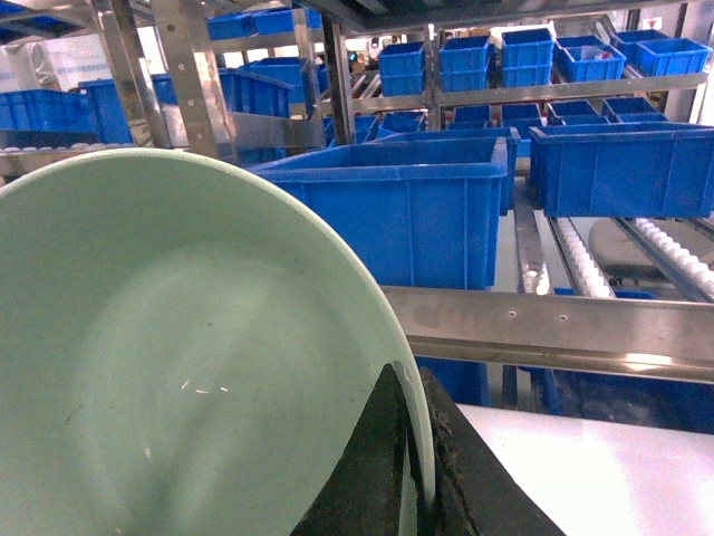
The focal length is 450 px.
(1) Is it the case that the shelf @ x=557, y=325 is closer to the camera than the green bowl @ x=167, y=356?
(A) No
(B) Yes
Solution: A
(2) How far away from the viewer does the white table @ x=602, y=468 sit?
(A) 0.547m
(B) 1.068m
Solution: A
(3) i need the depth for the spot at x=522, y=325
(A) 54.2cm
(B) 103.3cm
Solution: A
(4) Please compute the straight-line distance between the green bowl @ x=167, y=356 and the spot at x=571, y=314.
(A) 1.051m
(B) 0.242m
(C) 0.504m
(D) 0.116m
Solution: C
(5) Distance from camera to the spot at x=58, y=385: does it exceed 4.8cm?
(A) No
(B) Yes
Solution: B
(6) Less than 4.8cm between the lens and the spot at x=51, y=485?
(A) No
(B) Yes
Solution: A
